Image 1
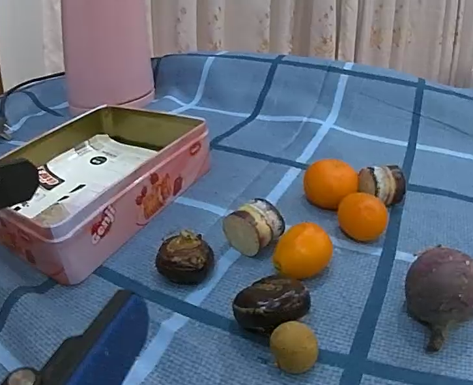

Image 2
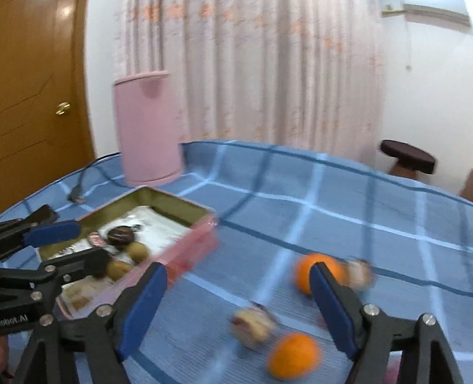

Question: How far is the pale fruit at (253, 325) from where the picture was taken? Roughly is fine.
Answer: approx. 15 centimetres

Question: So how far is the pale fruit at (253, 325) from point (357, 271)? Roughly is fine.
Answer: approx. 12 centimetres

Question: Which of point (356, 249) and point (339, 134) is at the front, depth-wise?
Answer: point (356, 249)

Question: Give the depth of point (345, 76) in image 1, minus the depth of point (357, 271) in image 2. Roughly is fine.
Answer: 33 centimetres

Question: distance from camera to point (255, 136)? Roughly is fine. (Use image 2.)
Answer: approx. 133 centimetres

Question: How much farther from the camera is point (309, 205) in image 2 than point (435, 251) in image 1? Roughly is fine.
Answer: 14 centimetres

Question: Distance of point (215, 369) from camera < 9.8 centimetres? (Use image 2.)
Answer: no

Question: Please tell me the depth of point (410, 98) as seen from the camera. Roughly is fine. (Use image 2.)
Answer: approx. 168 centimetres

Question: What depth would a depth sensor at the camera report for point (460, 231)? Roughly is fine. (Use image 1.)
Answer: approx. 29 centimetres

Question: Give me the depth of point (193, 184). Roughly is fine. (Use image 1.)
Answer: approx. 38 centimetres

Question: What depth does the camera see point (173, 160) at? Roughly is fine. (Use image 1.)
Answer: approx. 34 centimetres

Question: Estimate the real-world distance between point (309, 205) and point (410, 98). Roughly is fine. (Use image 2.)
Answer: approx. 245 centimetres

